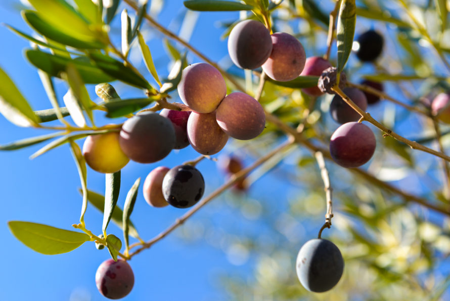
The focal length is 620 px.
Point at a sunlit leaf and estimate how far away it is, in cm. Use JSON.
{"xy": [61, 65], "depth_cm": 18.9}
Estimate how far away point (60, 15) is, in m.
0.180
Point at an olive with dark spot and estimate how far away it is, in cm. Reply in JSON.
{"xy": [319, 265], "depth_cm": 22.3}
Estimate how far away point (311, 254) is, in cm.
22.6
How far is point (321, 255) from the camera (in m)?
0.223
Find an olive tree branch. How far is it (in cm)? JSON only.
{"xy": [213, 195], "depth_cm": 25.9}
